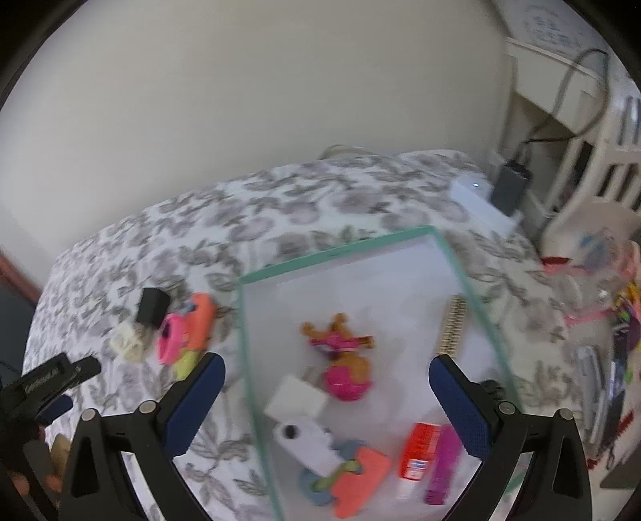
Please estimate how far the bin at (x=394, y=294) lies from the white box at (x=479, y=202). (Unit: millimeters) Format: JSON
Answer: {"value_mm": 191}
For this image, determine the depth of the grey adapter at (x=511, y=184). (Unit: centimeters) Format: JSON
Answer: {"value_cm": 22.2}
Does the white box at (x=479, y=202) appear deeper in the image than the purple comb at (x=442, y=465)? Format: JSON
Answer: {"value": true}
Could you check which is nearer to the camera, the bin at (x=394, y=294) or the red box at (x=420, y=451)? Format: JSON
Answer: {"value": "red box"}
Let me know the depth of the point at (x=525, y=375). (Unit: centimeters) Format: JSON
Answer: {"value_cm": 18.1}
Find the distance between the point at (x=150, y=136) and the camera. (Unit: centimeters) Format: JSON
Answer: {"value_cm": 33.4}
